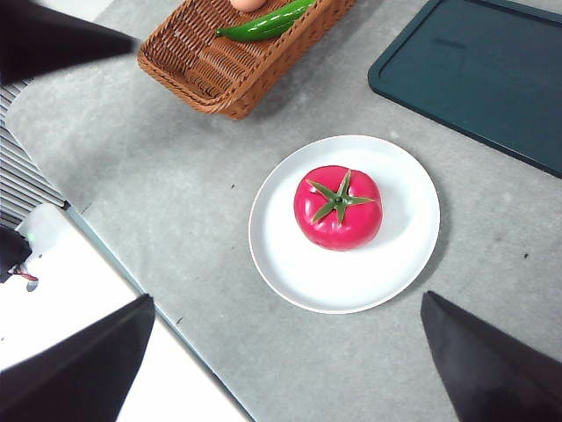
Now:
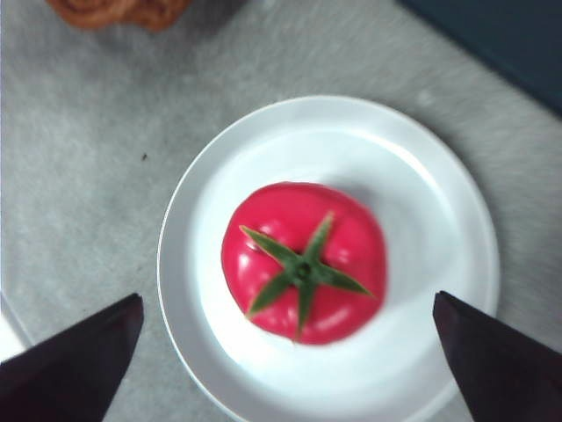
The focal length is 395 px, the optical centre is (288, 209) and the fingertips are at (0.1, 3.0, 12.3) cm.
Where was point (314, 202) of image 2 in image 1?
[341, 169]
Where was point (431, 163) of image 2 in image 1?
[400, 161]
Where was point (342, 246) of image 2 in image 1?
[357, 187]
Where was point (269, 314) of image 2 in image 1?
[321, 226]
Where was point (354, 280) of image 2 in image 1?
[363, 200]
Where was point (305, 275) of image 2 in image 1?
[339, 202]
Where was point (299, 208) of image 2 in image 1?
[334, 172]
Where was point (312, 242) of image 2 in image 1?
[342, 185]
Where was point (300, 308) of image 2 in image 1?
[339, 218]
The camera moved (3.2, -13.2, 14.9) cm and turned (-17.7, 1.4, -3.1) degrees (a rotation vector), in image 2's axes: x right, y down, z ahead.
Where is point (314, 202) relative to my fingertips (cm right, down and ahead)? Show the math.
Same point in image 1: (341, 169)
Lens distortion: small
With the camera's turn undone = (341, 169) rotated by (17.7, -1.4, 3.1) degrees = (341, 41)
Disparity in y = 41 - 202 = -161 px
Pixels from centre = 41 - 209 = -168 px
Depth = (focal length * move down - pixels from centre * move ahead) / disparity = (395 * (-13.2) - (-168) * 14.9) / (-161) = (-5214 - (-2503.2)) / (-161) = -2710.8 / (-161) = 16.8 cm
Right of the camera = (x - centre x) * depth / focal length = (314 - 288) * 16.8 / 395 = 1.1 cm
Down from the camera = (y - centre y) * depth / focal length = (202 - 209) * 16.8 / 395 = -0.3 cm
From the fingertips = (right, down, depth) - fingertips = (1.1, -0.3, 16.8) - (0.1, 3.0, 12.3) = (1.0, -3.3, 4.5) cm
Between the fingers? no
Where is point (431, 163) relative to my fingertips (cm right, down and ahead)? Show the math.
Same point in image 1: (400, 161)
Lens distortion: small
With the camera's turn undone = (400, 161) rotated by (17.7, -1.4, 3.1) degrees = (405, 36)
Disparity in y = 36 - 163 = -127 px
Pixels from centre = 36 - 209 = -173 px
Depth = (focal length * move down - pixels from centre * move ahead) / disparity = (395 * (-13.2) - (-173) * 14.9) / (-127) = (-5214 - (-2577.7)) / (-127) = -2636.3 / (-127) = 20.8 cm
Right of the camera = (x - centre x) * depth / focal length = (431 - 288) * 20.8 / 395 = 7.5 cm
Down from the camera = (y - centre y) * depth / focal length = (163 - 209) * 20.8 / 395 = -2.4 cm
From the fingertips = (right, down, depth) - fingertips = (7.5, -2.4, 20.8) - (0.1, 3.0, 12.3) = (7.4, -5.4, 8.5) cm
Between the fingers? no
